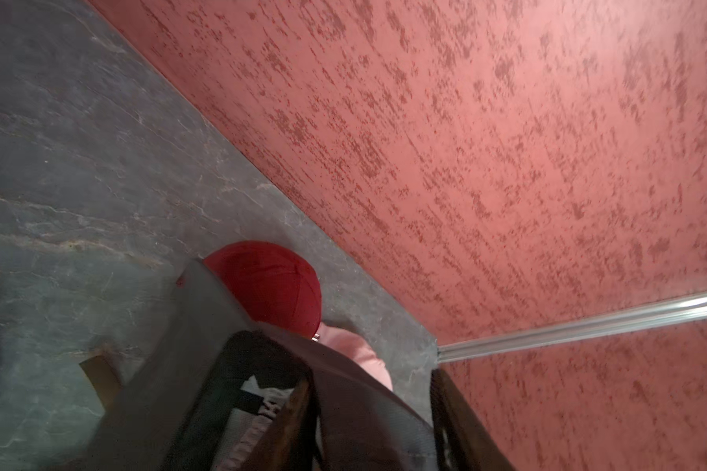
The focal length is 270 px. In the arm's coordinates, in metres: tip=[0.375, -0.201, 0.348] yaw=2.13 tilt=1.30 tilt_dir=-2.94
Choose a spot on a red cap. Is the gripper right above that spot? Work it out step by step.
Red cap: at (266, 275)
Going straight down, the gripper lands at: (107, 428)
Gap right in the image ≈ 0.063 m
Gap up in the image ≈ 0.150 m
Image right, in the arm's axes = (cos(yaw), sin(yaw)) = (cos(2.13), sin(2.13)) = (-0.531, 0.848)
Image up, in the arm's axes = (-sin(yaw), cos(yaw)) = (-0.848, -0.531)
Move = gap right × image right + gap up × image up = 0.063 × (-0.531, 0.848) + 0.150 × (-0.848, -0.531) = (-0.161, -0.026) m
Target = tip + move = (0.375, -0.201) + (-0.161, -0.026) = (0.214, -0.227) m
Length of the move = √((-0.161)² + (-0.026)²) = 0.163 m
Lined up (within 0.02 m)? 0.163 ≥ 0.02, so no
